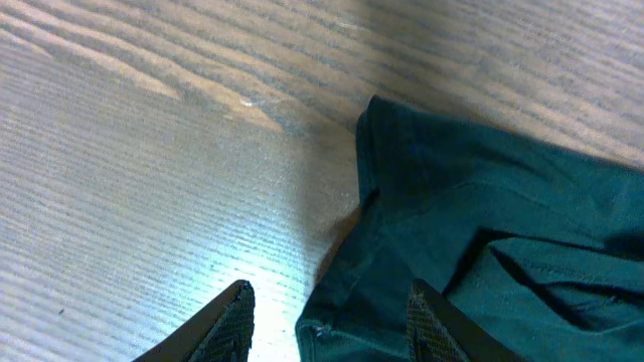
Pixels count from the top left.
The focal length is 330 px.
> The surface at <145, 335> is how far from the camera?
[a] 17.7 cm
[b] 55.9 cm
[c] 31.4 cm
[d] 9.9 cm
a
> What's the camera's distance to the surface at <374, 94>?
[a] 18.1 cm
[b] 34.2 cm
a
> Please report the distance between the lens and the surface at <339, 94>.
[a] 32.3 cm
[b] 18.1 cm
b
